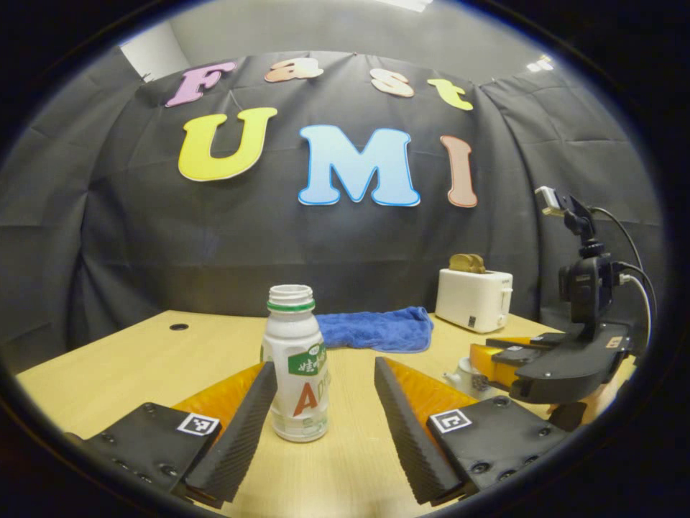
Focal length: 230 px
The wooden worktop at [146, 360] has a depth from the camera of 288mm.
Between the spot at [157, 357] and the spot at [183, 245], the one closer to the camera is the spot at [157, 357].
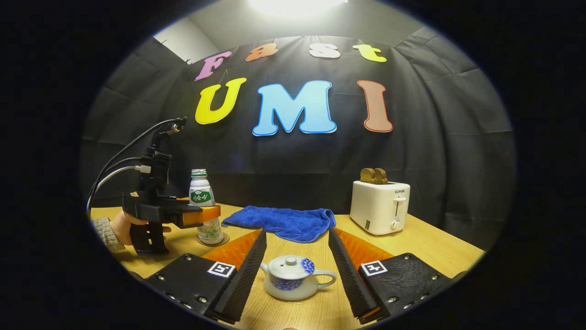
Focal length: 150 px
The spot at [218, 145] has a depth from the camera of 660mm.
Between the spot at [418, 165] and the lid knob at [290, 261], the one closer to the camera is the lid knob at [290, 261].
